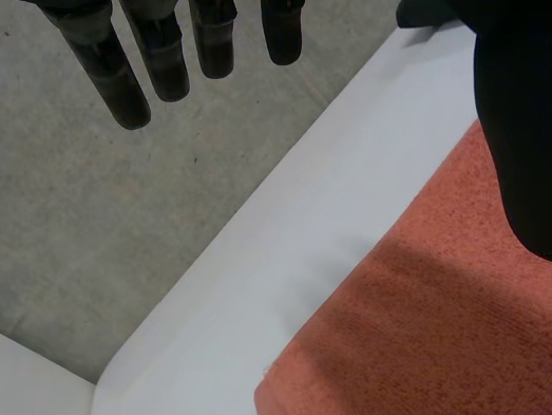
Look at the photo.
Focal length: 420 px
quick q: pixel x=155, y=189 under 30 cm from the cam?
Answer:
Nope.
From where this photo was taken, how far away is pixel x=463, y=115 (centimetres)? Number only.
Answer:
32.7
How much more remote from the camera is pixel x=194, y=64 than pixel x=459, y=115 (centimetres)? Number only.
Answer:
27.4
Find the depth of pixel x=121, y=247. Answer in centimetres. Number only.
Answer:
61.9
Range to pixel x=332, y=21 (centimetres)? Number only.
Answer:
65.7
Compute the depth of pixel x=182, y=102 in camera coordinates. Answer in centimetres. Number only.
Answer:
61.1
